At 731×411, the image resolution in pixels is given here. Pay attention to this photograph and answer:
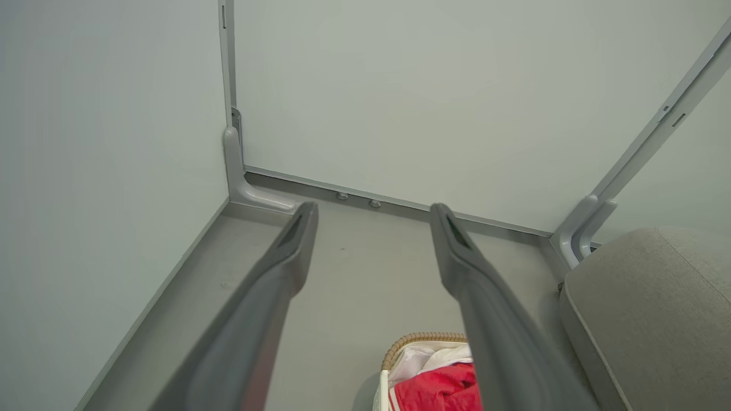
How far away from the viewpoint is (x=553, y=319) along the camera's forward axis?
0.627 metres

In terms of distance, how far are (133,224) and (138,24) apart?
21.2 cm

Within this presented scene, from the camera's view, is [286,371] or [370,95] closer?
[286,371]

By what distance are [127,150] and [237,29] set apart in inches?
13.28

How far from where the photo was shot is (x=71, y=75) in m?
0.207

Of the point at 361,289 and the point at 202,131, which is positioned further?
the point at 361,289

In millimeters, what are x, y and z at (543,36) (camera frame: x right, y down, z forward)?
(328, -296, 500)

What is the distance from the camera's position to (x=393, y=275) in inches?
24.29

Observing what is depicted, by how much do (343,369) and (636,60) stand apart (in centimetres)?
79.4

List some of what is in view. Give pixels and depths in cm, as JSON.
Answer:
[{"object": "seat", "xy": [657, 307], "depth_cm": 40.7}, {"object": "clothing", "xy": [436, 387], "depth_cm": 33.7}, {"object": "basket", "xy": [414, 339], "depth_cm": 38.5}]

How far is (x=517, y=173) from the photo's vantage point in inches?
26.69

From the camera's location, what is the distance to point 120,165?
0.913 ft

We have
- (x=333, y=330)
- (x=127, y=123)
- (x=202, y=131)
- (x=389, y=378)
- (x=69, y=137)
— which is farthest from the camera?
(x=333, y=330)

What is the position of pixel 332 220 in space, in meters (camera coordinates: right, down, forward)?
(-0.082, 0.060, 0.697)

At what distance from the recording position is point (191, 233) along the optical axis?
17.61 inches

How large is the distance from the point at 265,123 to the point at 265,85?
8.2 cm

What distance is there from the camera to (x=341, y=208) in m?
0.743

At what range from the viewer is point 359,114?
0.597 metres
